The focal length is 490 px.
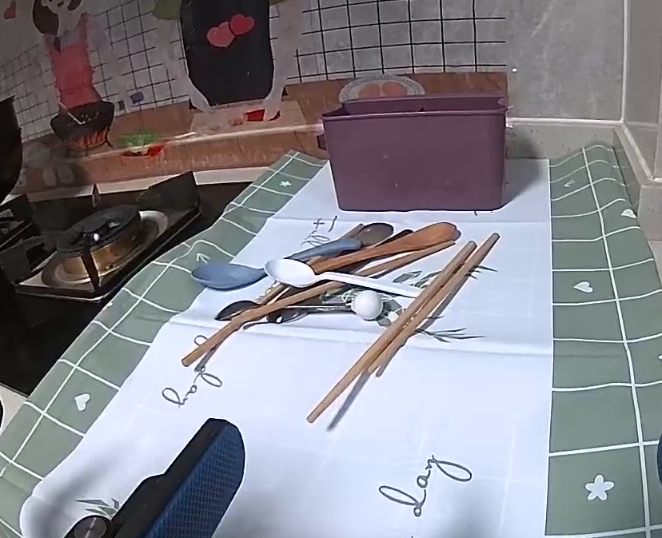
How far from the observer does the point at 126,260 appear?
20.79 inches

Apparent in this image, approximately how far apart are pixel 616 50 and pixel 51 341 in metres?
0.688

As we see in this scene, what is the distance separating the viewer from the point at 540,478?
21.1 cm

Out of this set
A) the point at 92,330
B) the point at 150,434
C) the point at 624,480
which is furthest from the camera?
the point at 92,330

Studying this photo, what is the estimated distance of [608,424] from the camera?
0.219m

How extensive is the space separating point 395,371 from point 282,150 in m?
0.485

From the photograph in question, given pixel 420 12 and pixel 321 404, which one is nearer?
pixel 321 404

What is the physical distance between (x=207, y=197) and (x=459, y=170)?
346 mm

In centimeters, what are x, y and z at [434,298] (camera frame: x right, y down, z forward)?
(7.6, 2.2, 35.6)

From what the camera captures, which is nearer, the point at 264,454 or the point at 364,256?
the point at 264,454

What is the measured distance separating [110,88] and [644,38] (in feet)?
2.702

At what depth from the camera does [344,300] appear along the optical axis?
0.389m

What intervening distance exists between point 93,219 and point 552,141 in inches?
23.02

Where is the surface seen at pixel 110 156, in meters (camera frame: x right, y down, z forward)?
(-0.427, -0.207, 0.854)

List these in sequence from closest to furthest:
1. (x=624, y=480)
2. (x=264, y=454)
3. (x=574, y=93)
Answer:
(x=624, y=480) → (x=264, y=454) → (x=574, y=93)

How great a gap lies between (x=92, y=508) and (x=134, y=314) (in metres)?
0.196

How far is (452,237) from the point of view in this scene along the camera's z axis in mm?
434

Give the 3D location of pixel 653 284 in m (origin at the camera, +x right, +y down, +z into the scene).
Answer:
(0.231, 0.011, 0.301)

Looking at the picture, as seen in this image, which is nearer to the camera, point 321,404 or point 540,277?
point 321,404

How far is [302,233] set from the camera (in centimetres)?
50.2

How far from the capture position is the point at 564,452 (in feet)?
0.714

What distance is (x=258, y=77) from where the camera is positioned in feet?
2.212

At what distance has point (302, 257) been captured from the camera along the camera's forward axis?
1.455 ft
